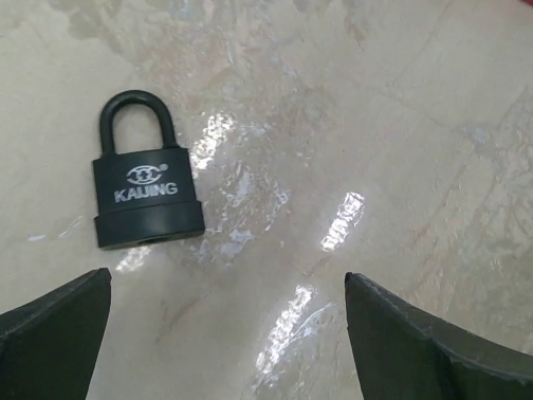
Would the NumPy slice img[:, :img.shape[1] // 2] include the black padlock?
Yes.
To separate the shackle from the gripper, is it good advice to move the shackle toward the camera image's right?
No.
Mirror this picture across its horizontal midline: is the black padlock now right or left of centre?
Left.
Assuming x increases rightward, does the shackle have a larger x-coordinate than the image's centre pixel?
No.
